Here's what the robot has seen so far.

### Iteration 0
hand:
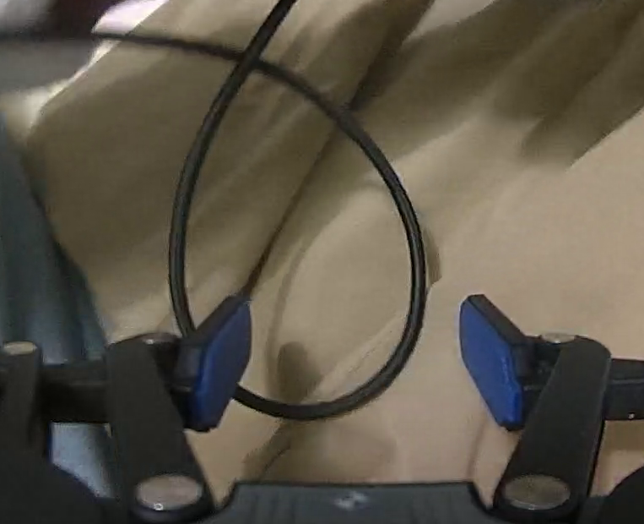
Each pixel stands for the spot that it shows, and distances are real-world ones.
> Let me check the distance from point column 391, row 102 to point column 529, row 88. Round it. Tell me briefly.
Best guess: 6 centimetres.
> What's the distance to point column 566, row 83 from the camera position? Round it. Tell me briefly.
It's about 23 centimetres away.
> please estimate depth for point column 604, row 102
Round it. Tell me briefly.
Estimated at 23 centimetres.
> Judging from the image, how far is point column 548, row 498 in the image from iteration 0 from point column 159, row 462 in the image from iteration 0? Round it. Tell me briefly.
Best guess: 4 centimetres.
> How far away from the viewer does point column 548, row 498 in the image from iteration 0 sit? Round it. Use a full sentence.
Point column 548, row 498 in the image from iteration 0 sits about 6 centimetres away.

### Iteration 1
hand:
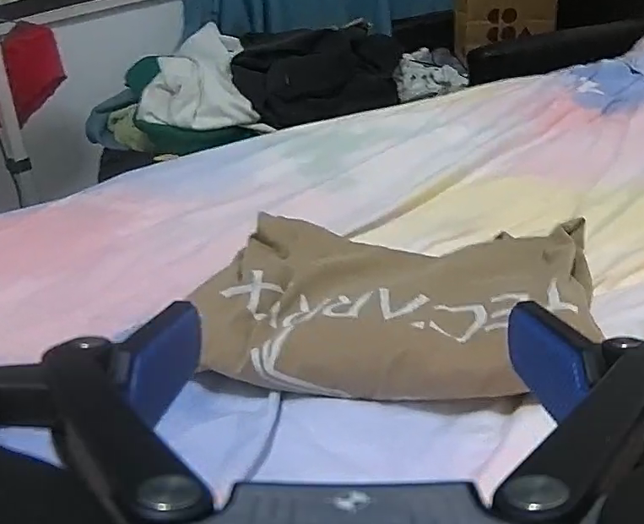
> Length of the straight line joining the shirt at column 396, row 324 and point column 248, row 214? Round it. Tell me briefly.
34 centimetres or so.
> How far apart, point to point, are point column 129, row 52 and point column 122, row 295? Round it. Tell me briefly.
Looks like 147 centimetres.
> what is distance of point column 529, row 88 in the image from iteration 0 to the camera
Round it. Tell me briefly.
Around 23 centimetres.
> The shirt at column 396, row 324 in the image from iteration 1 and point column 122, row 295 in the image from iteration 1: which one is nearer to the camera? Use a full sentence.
The shirt at column 396, row 324 in the image from iteration 1 is nearer the lens.
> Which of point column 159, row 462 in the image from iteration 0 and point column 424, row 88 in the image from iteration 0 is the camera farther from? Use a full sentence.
Point column 424, row 88 in the image from iteration 0 is the more distant one.
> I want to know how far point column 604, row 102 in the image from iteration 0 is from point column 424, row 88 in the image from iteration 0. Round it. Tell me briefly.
Somewhere around 7 centimetres.
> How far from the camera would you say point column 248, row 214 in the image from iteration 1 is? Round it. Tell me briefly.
About 70 centimetres.
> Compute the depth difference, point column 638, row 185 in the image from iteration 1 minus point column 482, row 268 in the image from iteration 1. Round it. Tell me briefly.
Roughly 15 centimetres farther from the camera.
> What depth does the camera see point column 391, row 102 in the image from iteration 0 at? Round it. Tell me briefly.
Approximately 25 centimetres.
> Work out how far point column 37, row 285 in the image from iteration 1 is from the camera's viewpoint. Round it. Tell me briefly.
That's 63 centimetres.
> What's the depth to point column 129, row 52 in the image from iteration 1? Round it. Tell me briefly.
That's 182 centimetres.
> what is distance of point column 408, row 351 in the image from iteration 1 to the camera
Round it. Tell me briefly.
Its depth is about 39 centimetres.
